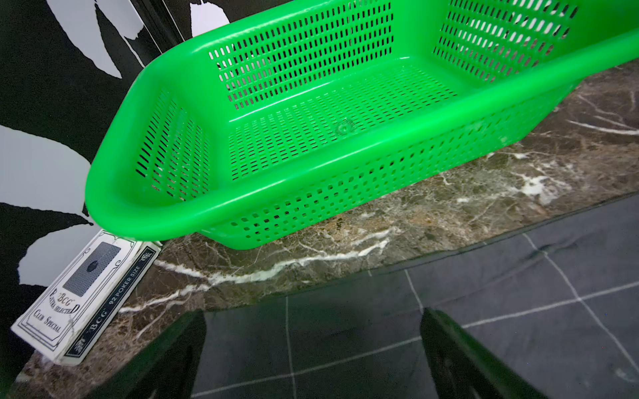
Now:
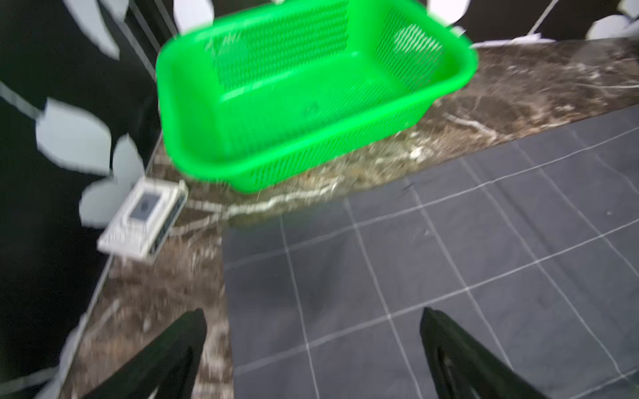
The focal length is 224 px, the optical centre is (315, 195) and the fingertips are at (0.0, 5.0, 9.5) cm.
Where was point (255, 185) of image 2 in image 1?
[249, 239]
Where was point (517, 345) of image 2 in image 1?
out of view
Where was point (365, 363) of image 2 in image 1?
out of view
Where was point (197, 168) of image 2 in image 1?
[120, 220]
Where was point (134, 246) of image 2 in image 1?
[51, 339]
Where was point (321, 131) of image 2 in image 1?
[349, 148]
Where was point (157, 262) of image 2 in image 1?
[82, 370]
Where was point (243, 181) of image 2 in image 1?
[227, 233]
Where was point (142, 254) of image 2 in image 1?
[56, 355]
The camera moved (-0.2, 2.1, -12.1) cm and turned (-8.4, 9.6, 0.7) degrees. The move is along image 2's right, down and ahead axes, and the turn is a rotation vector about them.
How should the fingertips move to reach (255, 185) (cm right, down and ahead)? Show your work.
Same point in image 1: (249, 239)
Lens distortion: small
Without the rotation = (249, 239) rotated by (8.4, -9.6, -0.7) degrees = (208, 208)
Disparity in x = 208 − 255 = -47 px
Pixels from centre = 208 − 315 = -107 px
Depth = (focal length × move right − pixels from centre × move ahead) ÷ disparity = (224 × (-0.2) − (-107) × (-12.1)) ÷ (-47) = (-44.8 − 1294.7) ÷ (-47) = -1339.5 ÷ (-47) = 28.5 cm
Right of the camera ≈ -7.6 cm
Down from the camera ≈ -1.1 cm
From the fingertips = (right, down, depth) − fingertips = (-7.6, -1.1, 28.5) − (0.0, 5.0, 9.5) = (-7.6, -6.1, 19.0) cm
Would closing now pinch that exact spot? no
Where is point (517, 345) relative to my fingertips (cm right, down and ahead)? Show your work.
Same point in image 1: out of view, so can't triangulate
Estimated depth ≈ 21.1 cm
Right of the camera ≈ 19.1 cm
Down from the camera ≈ 13.4 cm
From the fingertips = (right, down, depth) − fingertips = (19.1, 13.4, 21.1) − (0.0, 5.0, 9.5) = (19.1, 8.4, 11.6) cm
Would closing now pinch that exact spot? no
